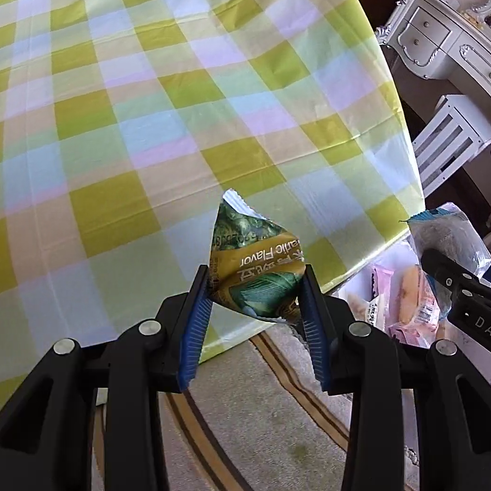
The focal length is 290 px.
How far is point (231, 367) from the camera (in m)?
0.155
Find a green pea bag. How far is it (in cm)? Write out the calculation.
Location: (255, 262)
Opposite edges: (243, 314), (265, 217)
Span in the image = sqrt((265 - 243)**2 + (314 - 217)**2) = 99 px
Real span ~ 4.0 cm
Distance = focal length * real span / span in the image = 290 * 4.0 / 99 = 11.7 cm
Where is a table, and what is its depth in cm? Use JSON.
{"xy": [161, 78], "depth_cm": 27.4}
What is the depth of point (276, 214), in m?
0.225
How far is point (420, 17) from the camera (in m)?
0.973
